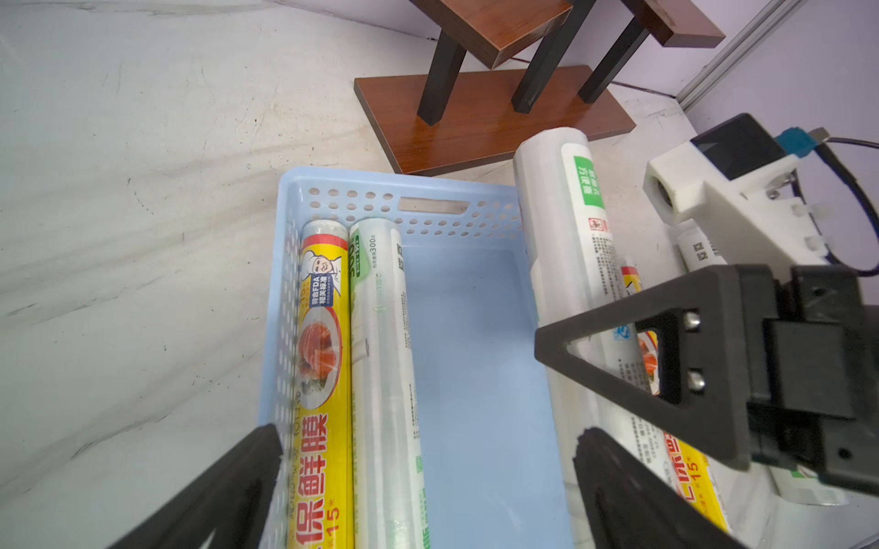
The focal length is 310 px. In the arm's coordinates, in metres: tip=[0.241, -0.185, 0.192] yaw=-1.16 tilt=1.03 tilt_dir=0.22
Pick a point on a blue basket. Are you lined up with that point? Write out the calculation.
Blue basket: at (492, 467)
Where the gripper would land if it went straight down: (374, 454)
Offset right in the image ≈ 0.107 m
Offset up in the image ≈ -0.008 m
Image right, in the arm's axes = (cos(yaw), sin(yaw)) = (cos(-1.16), sin(-1.16)) = (0.399, -0.917)
Image up, in the arm's axes = (-sin(yaw), cos(yaw)) = (0.917, 0.399)
Move = offset right · image right + offset up · image up = 0.107 · (0.399, -0.917) + (-0.008) · (0.917, 0.399) = (0.035, -0.101) m
New position = tip + move = (0.241, -0.185) + (0.035, -0.101) = (0.276, -0.286) m
Length of the move = √(0.035² + (-0.101)²) = 0.107 m
Lined up (within 0.02 m)? 0.107 ≥ 0.02, so no
